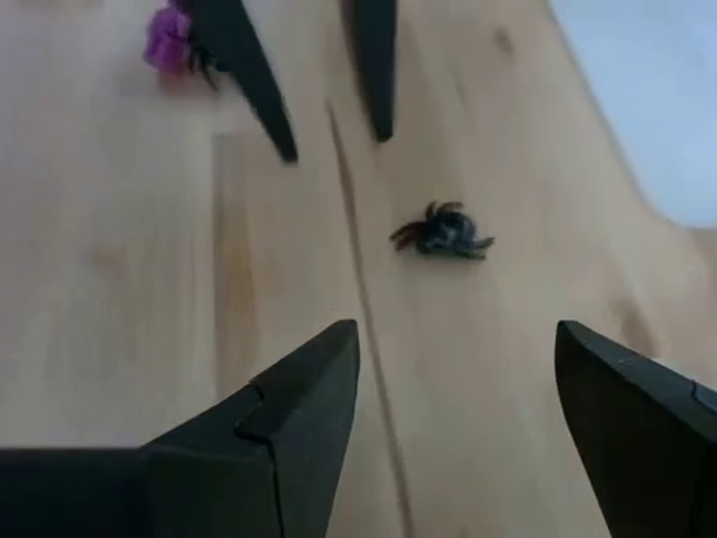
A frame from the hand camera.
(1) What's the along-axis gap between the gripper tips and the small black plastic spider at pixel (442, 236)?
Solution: 0.060 m
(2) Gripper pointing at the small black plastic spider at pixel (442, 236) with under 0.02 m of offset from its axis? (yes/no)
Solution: Yes
